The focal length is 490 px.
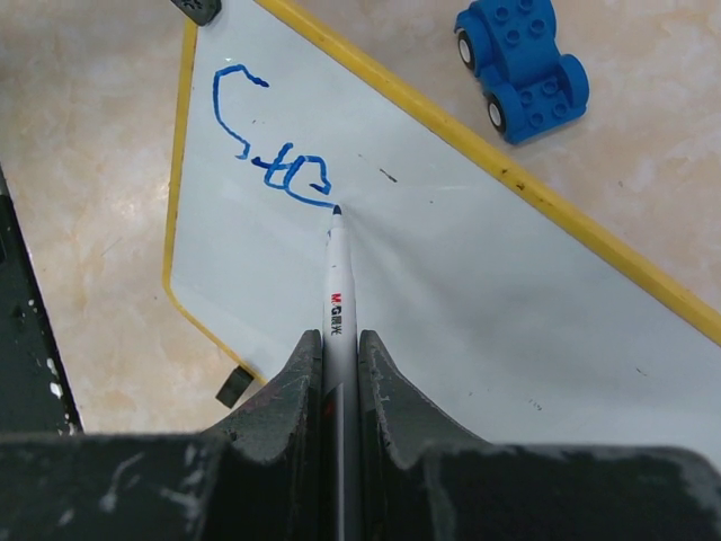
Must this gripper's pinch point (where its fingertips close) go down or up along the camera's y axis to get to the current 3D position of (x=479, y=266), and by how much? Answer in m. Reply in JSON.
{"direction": "up", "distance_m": 0.023}

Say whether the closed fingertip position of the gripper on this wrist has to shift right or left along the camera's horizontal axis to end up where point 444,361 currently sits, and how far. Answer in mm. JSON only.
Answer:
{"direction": "right", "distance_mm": 39}

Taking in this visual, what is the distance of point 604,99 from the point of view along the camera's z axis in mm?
325

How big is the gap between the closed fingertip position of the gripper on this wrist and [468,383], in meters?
0.075

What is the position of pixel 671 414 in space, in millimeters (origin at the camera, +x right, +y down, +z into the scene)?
(101, 47, 156)

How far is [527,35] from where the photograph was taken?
0.971 ft

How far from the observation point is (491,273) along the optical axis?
16.5cm

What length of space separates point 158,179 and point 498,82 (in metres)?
0.240

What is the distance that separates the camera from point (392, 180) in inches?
6.57

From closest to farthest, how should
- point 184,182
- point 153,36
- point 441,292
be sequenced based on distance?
1. point 441,292
2. point 184,182
3. point 153,36

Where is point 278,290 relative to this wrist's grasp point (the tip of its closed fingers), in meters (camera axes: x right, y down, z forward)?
(-0.035, -0.012, 0.089)

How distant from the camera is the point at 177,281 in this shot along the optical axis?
0.290 meters

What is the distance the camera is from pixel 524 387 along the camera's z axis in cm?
18.5

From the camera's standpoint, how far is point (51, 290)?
34.1cm

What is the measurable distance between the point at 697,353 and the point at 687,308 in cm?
1.6

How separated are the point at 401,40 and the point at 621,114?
0.157 metres

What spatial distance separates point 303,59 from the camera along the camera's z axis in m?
0.160

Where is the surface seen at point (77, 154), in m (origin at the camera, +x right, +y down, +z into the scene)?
(-0.205, -0.083, 0.349)

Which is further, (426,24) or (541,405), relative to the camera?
(426,24)

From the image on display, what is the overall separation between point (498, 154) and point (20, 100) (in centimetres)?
37.2

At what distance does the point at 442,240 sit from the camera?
169mm

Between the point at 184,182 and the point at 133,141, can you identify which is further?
the point at 133,141

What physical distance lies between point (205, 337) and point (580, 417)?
0.791ft

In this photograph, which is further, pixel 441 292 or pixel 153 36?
pixel 153 36

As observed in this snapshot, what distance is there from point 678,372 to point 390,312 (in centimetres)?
10.2

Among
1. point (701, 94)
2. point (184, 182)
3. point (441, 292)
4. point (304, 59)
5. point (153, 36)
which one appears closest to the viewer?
point (304, 59)

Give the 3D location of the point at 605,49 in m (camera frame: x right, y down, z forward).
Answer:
(0.166, -0.150, 0.328)
